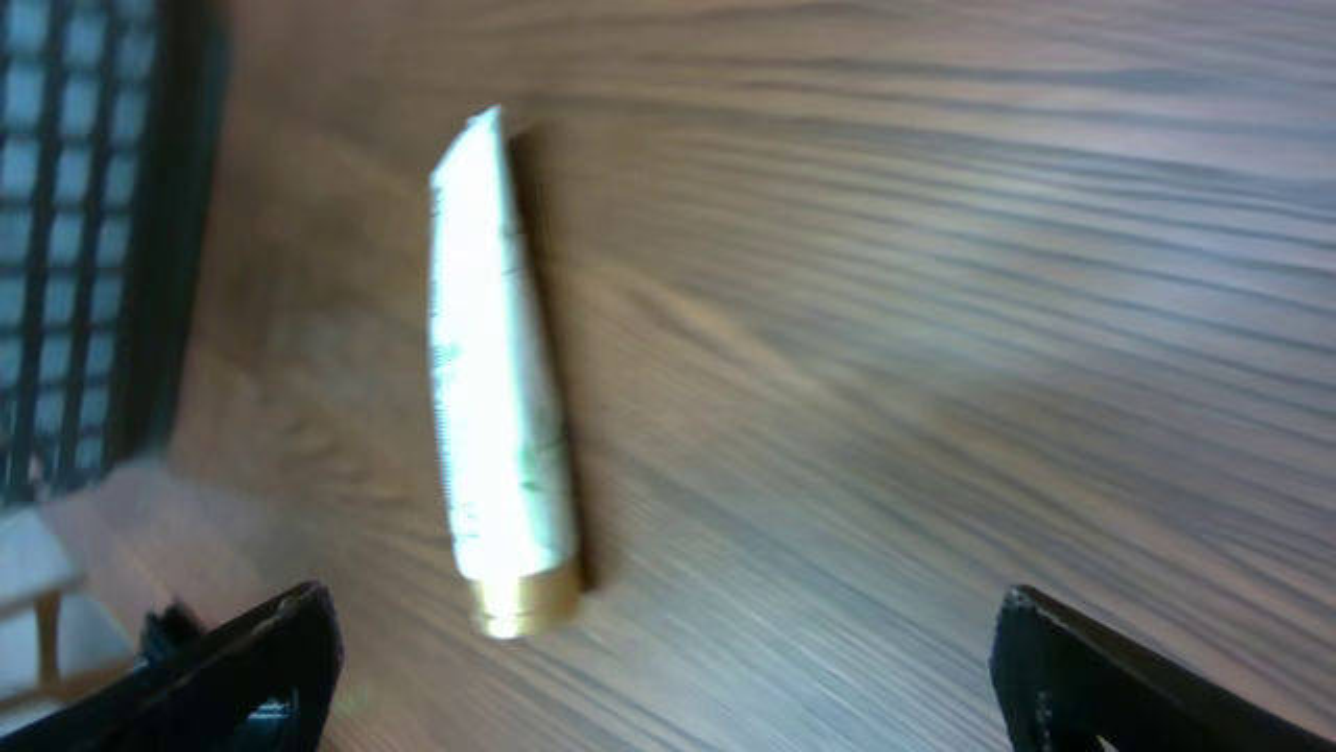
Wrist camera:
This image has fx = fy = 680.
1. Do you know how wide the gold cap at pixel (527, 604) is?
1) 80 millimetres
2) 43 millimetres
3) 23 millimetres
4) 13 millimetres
3)
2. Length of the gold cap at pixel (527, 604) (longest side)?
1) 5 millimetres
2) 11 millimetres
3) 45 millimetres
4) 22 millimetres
3)
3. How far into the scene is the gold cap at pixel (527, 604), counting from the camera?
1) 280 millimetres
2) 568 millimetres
1)
